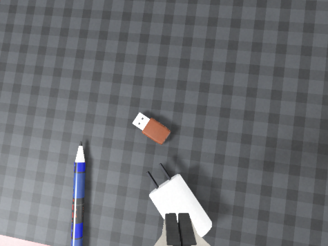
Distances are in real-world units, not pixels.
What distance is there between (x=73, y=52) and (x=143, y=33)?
2.84 inches

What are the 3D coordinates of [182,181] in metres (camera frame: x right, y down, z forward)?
(0.015, 0.047, 0.190)

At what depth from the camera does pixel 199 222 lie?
18.0 cm

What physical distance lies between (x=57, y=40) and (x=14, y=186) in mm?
150

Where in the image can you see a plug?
(179,201)

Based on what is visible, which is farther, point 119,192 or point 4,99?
point 4,99

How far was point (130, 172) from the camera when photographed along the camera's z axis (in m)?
0.215

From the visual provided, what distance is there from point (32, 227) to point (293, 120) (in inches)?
10.07

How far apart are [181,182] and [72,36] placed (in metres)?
0.175

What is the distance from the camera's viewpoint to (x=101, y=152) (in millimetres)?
219

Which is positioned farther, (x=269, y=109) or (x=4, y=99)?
(x=4, y=99)

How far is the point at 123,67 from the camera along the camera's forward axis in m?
0.224

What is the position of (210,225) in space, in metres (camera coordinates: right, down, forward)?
(0.035, 0.079, 0.183)

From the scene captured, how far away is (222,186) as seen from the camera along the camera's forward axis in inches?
8.09

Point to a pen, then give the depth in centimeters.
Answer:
(78, 199), 20.8 centimeters

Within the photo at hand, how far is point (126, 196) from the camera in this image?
8.41 inches

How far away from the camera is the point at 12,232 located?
8.75 inches

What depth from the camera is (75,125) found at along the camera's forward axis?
0.736 feet
